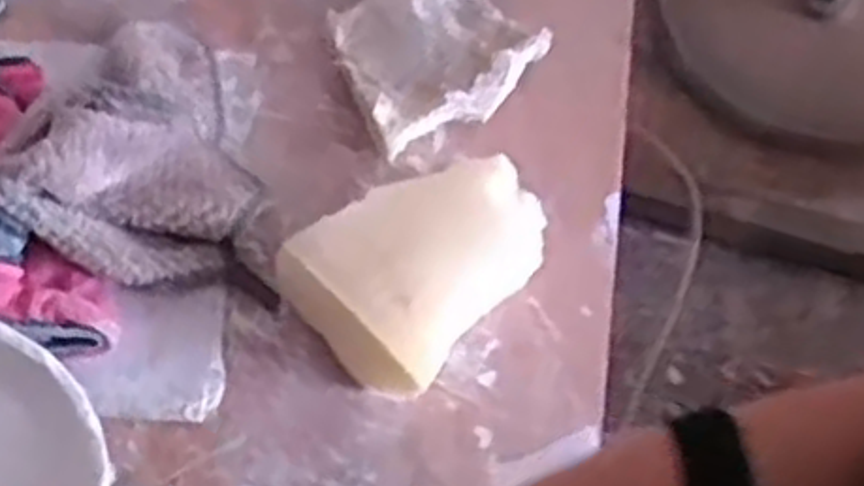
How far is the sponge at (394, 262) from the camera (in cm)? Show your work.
Opposite edges: (322, 339), (517, 171)
Actual span ≈ 13.2 cm
Span in pixels = √((517 − 322)² + (339 − 171)²) = 257 px
Focal length ≈ 1230 px
Distance from the camera = focal length × actual span ÷ span in pixels = 1230 × 13.2 ÷ 257 = 63.2 cm
